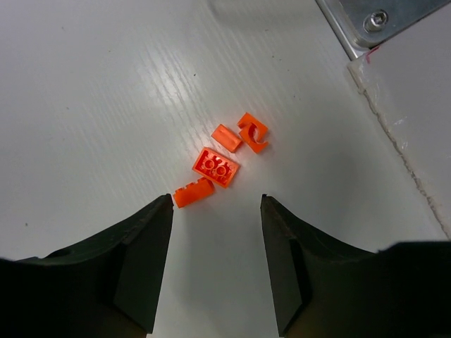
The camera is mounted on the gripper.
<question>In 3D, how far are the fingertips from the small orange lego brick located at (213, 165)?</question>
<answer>1.0 in</answer>
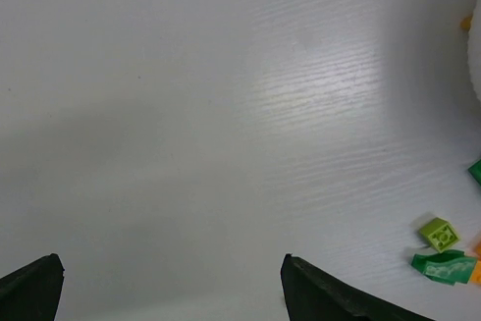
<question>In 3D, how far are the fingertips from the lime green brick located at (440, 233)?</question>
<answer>8.1 in</answer>
